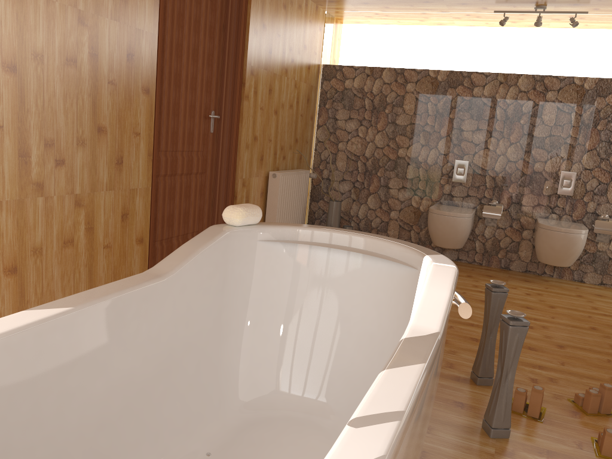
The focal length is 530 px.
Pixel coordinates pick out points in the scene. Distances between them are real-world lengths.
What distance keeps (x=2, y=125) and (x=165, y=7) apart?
4.70 ft

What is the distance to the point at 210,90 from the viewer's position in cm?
373

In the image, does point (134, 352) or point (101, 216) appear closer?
point (134, 352)

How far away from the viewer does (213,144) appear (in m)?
3.86

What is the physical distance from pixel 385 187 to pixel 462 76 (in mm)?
1203

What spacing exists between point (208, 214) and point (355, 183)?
1.77 m

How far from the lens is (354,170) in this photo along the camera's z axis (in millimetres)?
5176

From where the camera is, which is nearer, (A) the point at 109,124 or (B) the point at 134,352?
(B) the point at 134,352

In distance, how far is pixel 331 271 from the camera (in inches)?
79.6

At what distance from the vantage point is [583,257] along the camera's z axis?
453cm

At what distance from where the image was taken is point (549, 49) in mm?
4422

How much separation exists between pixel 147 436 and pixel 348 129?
4.07 metres

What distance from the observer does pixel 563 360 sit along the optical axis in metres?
2.80

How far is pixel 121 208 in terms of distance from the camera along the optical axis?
2.83 m

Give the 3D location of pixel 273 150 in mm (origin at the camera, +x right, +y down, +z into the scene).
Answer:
(-275, -663, 4474)

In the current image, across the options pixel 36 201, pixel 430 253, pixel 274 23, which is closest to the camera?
pixel 430 253

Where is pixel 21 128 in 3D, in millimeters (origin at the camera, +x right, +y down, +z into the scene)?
(-1175, -419, 2191)

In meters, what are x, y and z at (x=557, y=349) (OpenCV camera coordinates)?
(1.40, 0.67, 2.94)

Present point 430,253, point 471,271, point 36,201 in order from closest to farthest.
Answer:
1. point 430,253
2. point 36,201
3. point 471,271

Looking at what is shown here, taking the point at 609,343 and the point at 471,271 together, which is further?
the point at 471,271

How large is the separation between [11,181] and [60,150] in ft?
0.94

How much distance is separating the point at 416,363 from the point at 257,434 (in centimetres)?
86

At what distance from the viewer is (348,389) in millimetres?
1909
